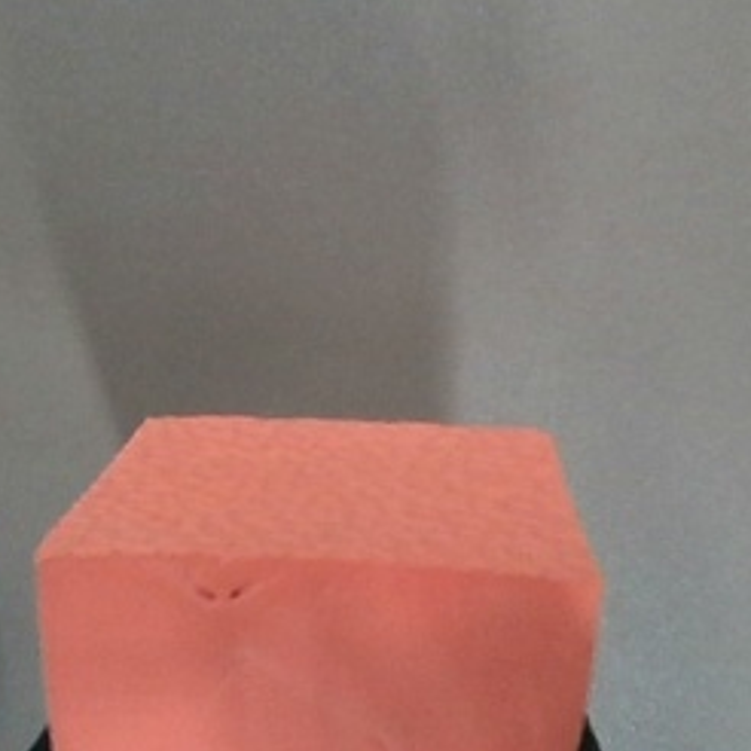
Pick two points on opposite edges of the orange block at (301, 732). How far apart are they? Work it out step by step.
Actual size ≈ 5.5 cm
Edges: (53, 732), (578, 732)
Apparent size = 578 - 53 = 525 px
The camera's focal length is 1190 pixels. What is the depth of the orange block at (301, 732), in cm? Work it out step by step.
Distance from the camera = focal length × actual size / apparent size = 1190 × 5.5 / 525 = 12.5 cm
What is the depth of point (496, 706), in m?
0.123
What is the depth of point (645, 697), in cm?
24.8
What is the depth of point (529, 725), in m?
0.124
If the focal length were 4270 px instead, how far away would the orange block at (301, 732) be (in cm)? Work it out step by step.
Distance from the camera = focal length × actual size / apparent size = 4270 × 5.5 / 525 = 44.7 cm
